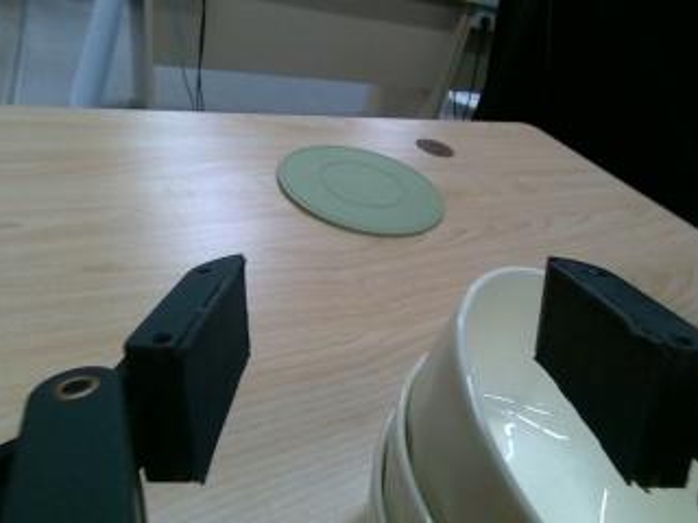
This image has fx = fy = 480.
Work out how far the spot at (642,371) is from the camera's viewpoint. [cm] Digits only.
7.1

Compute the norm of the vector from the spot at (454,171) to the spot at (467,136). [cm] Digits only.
12.8

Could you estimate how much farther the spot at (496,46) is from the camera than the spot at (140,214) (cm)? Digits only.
123.4

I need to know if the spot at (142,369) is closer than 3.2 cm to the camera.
No

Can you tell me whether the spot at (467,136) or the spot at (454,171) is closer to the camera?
spot at (454,171)

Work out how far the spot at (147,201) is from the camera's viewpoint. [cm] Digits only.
36.2

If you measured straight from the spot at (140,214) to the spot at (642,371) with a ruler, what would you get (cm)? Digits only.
34.3

